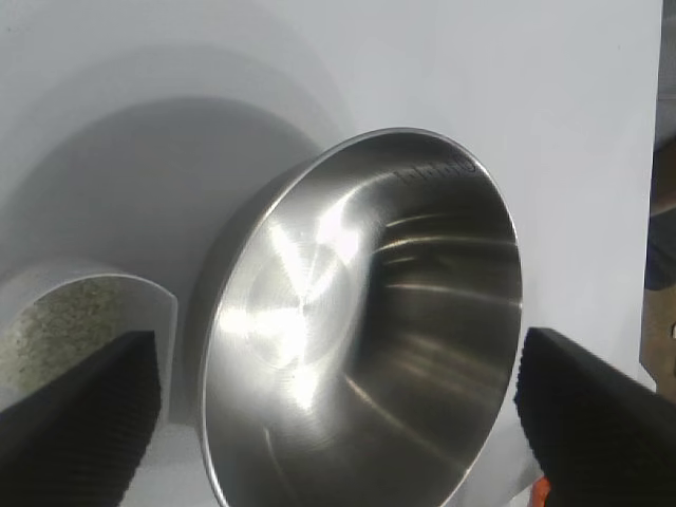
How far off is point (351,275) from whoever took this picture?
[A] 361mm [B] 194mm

A

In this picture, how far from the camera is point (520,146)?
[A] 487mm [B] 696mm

A

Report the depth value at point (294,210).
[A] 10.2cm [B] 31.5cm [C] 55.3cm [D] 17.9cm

B

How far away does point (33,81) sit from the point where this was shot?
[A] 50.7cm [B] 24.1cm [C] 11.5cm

B

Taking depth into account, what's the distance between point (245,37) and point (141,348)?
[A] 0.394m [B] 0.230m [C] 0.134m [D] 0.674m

B

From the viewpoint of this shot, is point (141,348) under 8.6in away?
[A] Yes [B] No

A

